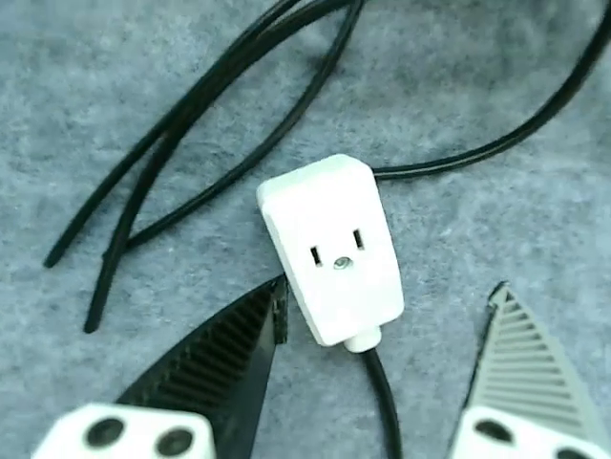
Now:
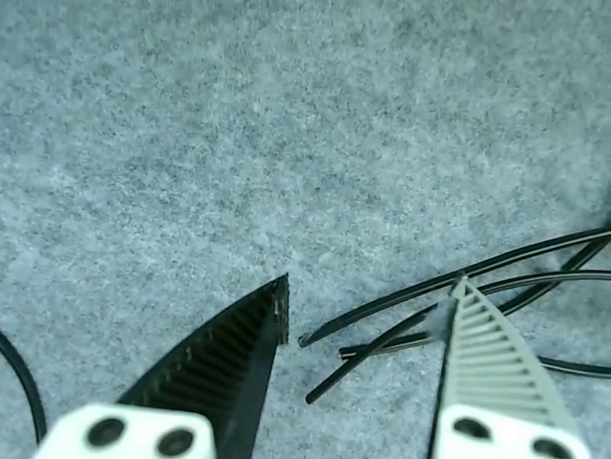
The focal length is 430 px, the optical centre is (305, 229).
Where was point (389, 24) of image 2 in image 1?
out of view
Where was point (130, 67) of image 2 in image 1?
out of view
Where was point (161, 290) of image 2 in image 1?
out of view
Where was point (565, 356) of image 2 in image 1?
[403, 157]
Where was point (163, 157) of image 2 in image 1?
out of view
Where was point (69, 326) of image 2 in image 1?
out of view
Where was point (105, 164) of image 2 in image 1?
out of view
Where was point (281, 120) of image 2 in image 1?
out of view
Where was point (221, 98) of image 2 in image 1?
out of view
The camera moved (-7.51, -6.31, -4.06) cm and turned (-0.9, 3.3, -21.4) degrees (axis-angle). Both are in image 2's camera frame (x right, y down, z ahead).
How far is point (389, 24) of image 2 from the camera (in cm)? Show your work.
In image 1: out of view, so can't triangulate
Depth ~ 14.4 cm
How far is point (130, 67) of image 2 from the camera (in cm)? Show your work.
In image 1: out of view, so can't triangulate
Depth ~ 14.1 cm
